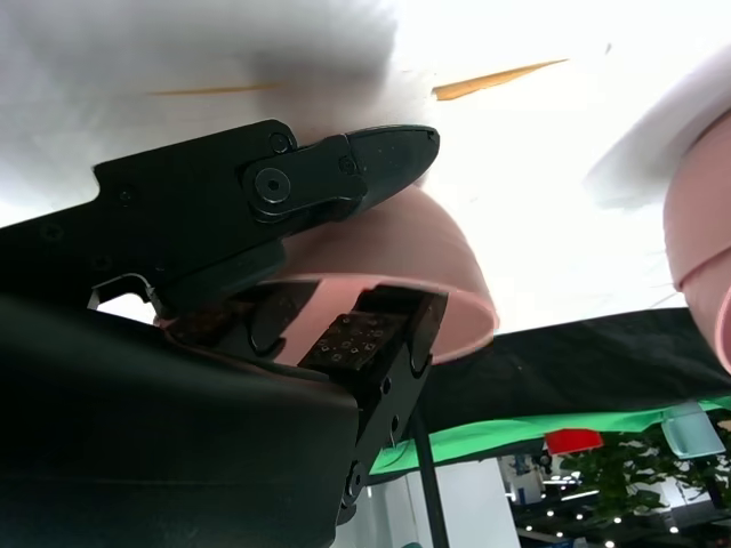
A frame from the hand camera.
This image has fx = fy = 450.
How far do you reckon the surface at (644, 107) is from the surface at (517, 407)?
A) 69.8 cm
B) 39.2 cm
C) 124.2 cm
=> A
closer to camera: the surface at (632, 207) or the surface at (547, 143)?
A) the surface at (632, 207)
B) the surface at (547, 143)
=> B
How much is the distance from the surface at (547, 143) to the surface at (276, 137)?
A) 36.3 cm
B) 22.8 cm
C) 14.3 cm
=> C
Hey, which is nearer the camera, the surface at (517, 407) or the surface at (276, 137)?
A) the surface at (276, 137)
B) the surface at (517, 407)
=> A
Which is at a greater distance from the camera, the surface at (96, 217) or the surface at (515, 24)?
A) the surface at (515, 24)
B) the surface at (96, 217)
=> A
I want to know how far the surface at (644, 107) is from the camera.
A) 39.6 cm
B) 183.5 cm
C) 18.4 cm
D) 85.3 cm
=> C
how far apart the surface at (96, 217) and the surface at (515, 24)
A) 46.2 cm
B) 12.6 cm
C) 24.1 cm
D) 88.5 cm
=> B
